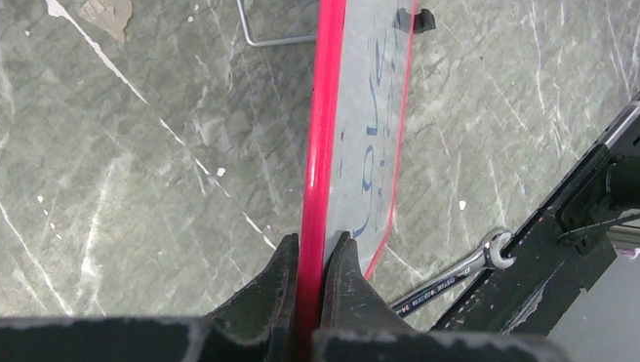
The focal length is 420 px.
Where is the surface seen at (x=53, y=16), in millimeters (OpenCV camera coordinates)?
(-188, -116, 306)

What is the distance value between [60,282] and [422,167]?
1.054ft

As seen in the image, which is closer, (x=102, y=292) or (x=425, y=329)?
(x=102, y=292)

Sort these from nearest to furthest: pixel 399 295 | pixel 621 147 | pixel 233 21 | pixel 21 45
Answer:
pixel 21 45, pixel 233 21, pixel 399 295, pixel 621 147

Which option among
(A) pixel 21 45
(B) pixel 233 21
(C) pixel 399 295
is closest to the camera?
(A) pixel 21 45

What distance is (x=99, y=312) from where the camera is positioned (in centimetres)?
31.9

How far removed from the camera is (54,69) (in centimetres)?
30.7

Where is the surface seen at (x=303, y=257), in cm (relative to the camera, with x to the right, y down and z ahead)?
(-0.4, 1.9, 10.7)

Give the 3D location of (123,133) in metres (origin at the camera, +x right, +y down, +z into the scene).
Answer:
(-0.147, -0.036, 0.322)

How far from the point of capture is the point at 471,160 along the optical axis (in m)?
0.433

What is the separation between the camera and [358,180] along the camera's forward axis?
16.3 centimetres

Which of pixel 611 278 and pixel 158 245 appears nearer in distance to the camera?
pixel 158 245

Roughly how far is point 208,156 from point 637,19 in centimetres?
55.1

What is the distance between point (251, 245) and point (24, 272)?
0.162 meters

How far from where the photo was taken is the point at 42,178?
12.02 inches

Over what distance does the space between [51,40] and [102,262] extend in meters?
0.163

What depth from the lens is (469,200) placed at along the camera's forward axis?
1.422 feet

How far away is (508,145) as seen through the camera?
44.9 centimetres

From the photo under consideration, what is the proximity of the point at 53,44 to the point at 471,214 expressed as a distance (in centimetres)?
39.3

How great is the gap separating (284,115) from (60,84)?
0.166 meters

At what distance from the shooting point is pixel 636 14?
0.516 metres

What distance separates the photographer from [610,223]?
1.534 ft

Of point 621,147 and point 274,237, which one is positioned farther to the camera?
point 621,147
